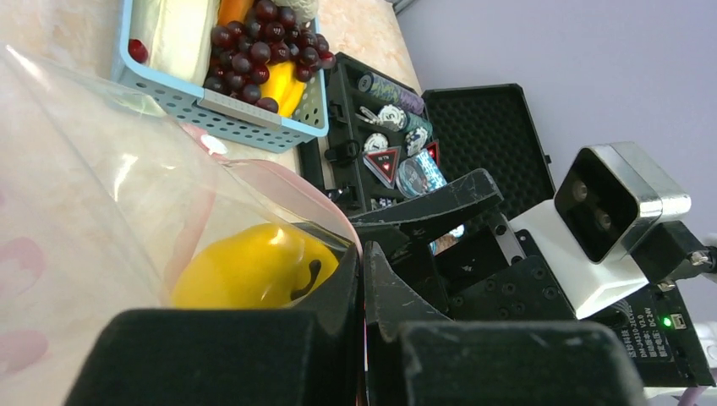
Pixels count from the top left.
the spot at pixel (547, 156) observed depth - 68 cm
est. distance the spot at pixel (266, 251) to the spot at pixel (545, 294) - 12 cm
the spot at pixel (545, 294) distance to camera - 16 cm
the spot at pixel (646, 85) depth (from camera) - 61 cm
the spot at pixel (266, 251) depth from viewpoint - 13 cm
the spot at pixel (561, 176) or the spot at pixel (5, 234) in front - the spot at pixel (5, 234)
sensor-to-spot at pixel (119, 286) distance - 29 cm
